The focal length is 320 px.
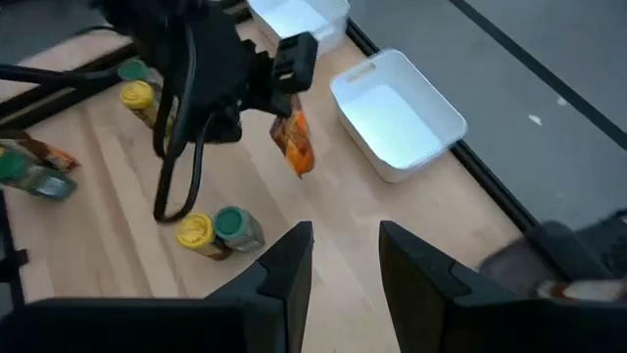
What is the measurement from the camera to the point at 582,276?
1.355ft

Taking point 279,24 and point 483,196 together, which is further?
point 279,24

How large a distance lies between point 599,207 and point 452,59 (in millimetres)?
937

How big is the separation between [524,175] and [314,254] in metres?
1.276

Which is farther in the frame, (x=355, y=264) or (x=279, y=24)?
(x=279, y=24)

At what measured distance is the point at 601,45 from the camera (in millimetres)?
1609

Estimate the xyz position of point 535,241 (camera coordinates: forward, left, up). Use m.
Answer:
(0.463, -0.327, -0.093)

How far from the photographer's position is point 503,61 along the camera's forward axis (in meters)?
1.616

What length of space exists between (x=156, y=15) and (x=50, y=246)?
0.518 meters

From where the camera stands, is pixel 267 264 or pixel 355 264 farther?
pixel 355 264

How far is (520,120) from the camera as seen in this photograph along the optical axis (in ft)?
4.860

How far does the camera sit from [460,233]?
490 millimetres

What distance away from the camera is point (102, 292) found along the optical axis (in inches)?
19.54

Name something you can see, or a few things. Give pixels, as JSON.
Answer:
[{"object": "small brown-orange packet", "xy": [297, 145]}]

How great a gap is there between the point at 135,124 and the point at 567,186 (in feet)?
5.277

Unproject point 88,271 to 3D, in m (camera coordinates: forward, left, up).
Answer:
(0.512, 0.368, -0.151)

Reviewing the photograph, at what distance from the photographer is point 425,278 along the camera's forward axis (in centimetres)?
6.9

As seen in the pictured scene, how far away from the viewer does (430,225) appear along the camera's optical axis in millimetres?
498
